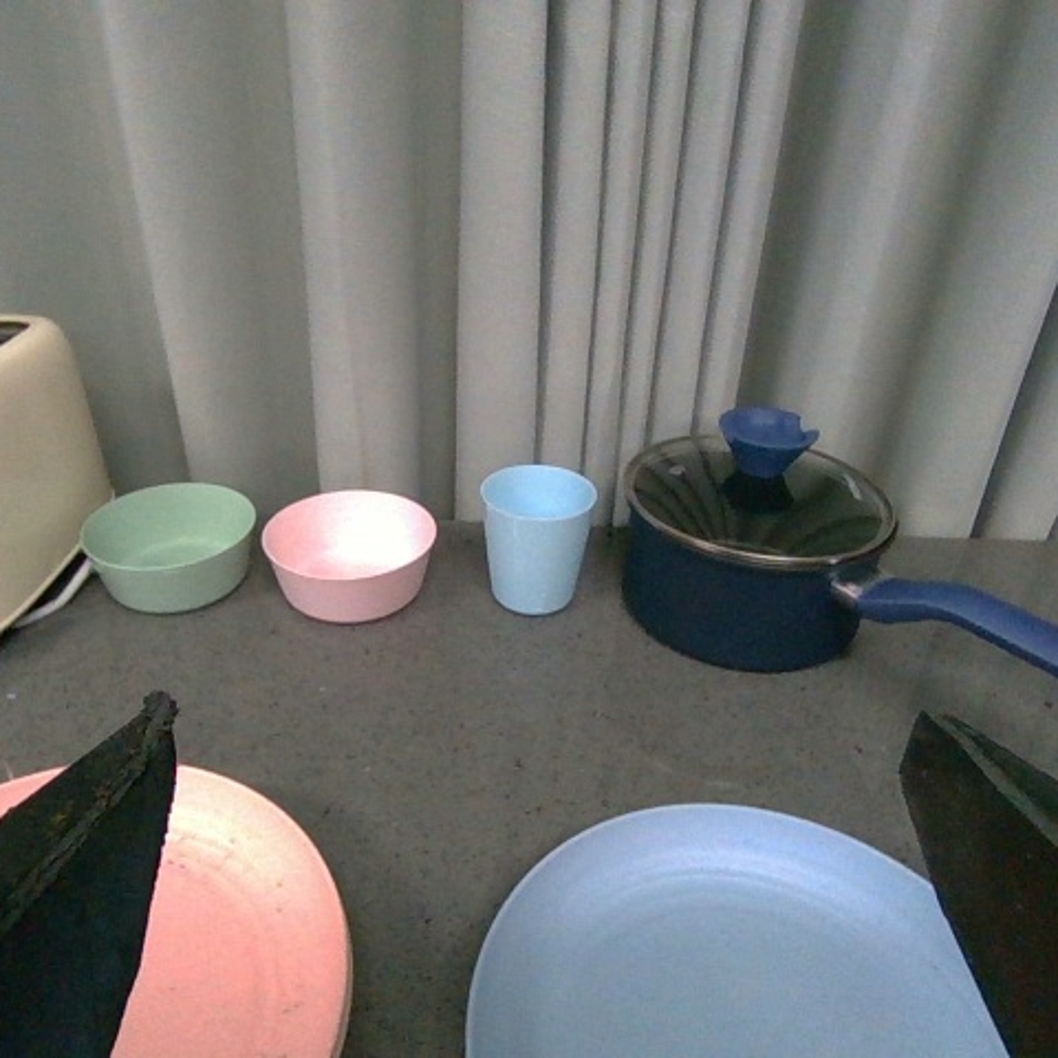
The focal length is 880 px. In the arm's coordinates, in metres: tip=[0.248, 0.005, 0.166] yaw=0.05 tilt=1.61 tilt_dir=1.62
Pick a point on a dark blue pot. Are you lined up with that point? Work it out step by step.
Dark blue pot: at (757, 565)
Spot straight below the gripper: below the picture
Gap right in the picture ≈ 0.152 m
Gap up in the picture ≈ 0.350 m
Picture right, in the arm's axes = (cos(yaw), sin(yaw)) = (cos(0.05), sin(0.05)) = (0.999, 0.050)
Picture up, in the arm's axes = (-sin(yaw), cos(yaw)) = (-0.050, 0.999)
Move = gap right × picture right + gap up × picture up = 0.152 × (0.999, 0.050) + 0.350 × (-0.050, 0.999) = (0.134, 0.357) m
Goal = tip + move = (0.248, 0.005) + (0.134, 0.357) = (0.382, 0.362) m
Length of the move = √(0.134² + 0.357²) = 0.381 m
Lined up (within 0.02 m)? 0.381 ≥ 0.02, so no
